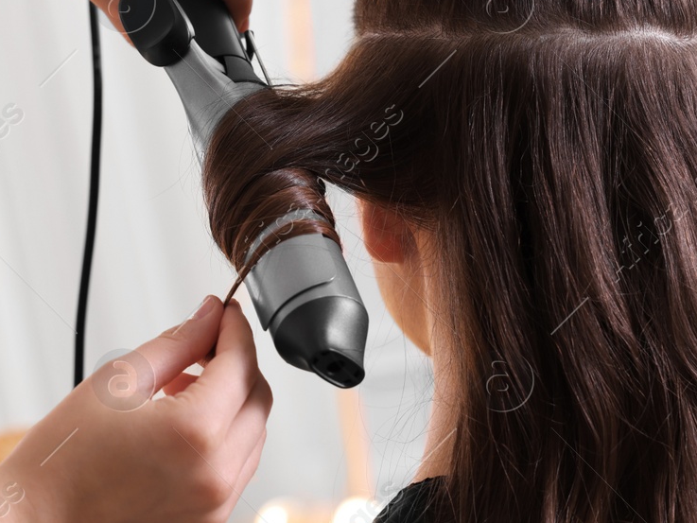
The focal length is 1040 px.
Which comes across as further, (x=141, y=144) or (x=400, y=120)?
(x=141, y=144)

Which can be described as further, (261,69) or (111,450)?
(261,69)

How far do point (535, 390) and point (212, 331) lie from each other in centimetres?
19

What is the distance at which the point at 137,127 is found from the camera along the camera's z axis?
1.33 meters

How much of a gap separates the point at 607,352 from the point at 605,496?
8 cm

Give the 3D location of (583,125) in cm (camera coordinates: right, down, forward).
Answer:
(13, -8, 60)

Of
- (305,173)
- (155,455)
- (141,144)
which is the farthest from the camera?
(141,144)

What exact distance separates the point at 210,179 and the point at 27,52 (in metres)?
0.73

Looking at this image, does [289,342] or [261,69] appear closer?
[289,342]

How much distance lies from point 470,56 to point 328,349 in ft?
0.68

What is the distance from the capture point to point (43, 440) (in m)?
0.51

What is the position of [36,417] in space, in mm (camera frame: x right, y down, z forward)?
(-384, 191, 1281)

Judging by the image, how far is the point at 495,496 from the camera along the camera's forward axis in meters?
0.61

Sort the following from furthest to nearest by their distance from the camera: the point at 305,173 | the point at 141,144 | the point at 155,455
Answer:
1. the point at 141,144
2. the point at 305,173
3. the point at 155,455

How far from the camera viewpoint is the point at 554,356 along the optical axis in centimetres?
61

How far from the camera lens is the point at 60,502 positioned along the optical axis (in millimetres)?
513

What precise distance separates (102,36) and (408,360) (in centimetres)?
65

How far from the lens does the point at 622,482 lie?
2.03ft

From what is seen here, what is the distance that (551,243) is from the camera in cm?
60

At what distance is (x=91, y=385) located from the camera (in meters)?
0.51

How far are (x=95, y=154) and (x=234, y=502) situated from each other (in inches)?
12.4

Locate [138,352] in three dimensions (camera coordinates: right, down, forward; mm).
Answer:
(-107, 46, 532)

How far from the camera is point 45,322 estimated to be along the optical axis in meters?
1.27
